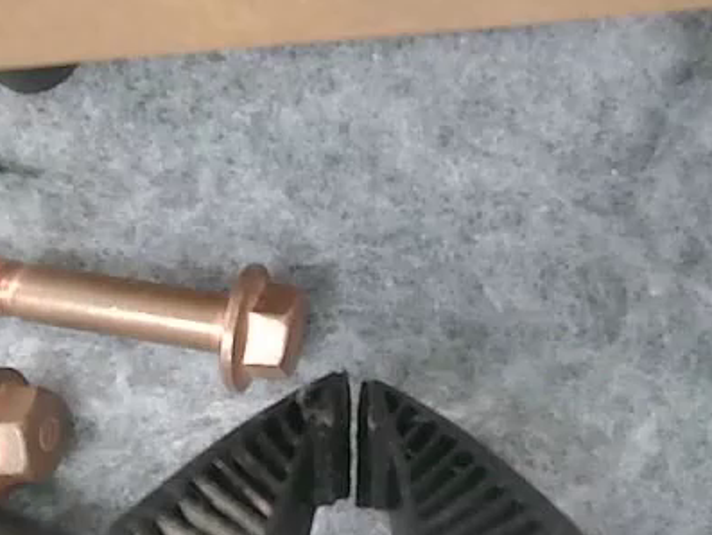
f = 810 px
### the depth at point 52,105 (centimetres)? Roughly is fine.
14 centimetres

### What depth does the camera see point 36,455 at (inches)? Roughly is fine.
5 inches

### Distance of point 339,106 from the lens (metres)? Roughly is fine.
0.14 metres

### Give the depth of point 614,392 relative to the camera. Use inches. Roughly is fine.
5 inches

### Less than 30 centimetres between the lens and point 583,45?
Yes

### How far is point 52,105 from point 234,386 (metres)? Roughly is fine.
0.06 metres

